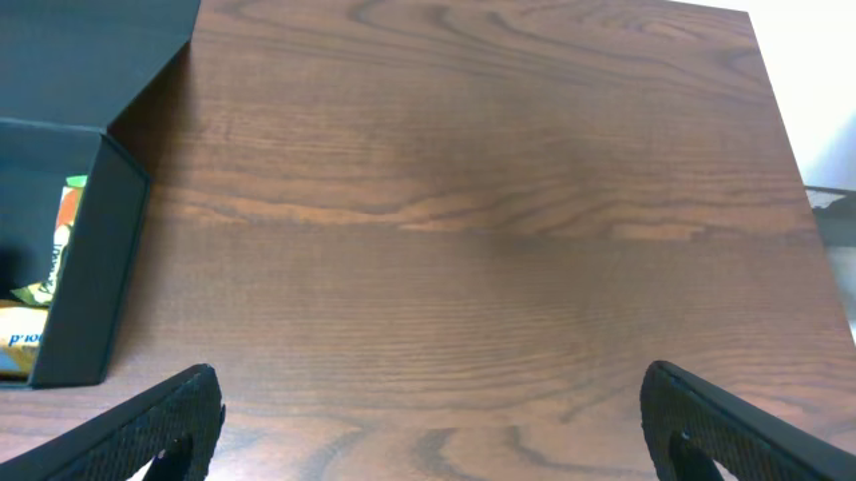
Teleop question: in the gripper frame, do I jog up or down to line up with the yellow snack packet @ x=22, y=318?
down
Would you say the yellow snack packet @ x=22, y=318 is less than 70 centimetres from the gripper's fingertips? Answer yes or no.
yes
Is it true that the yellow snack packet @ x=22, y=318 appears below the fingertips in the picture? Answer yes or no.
no
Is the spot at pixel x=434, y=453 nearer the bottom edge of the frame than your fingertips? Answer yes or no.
yes
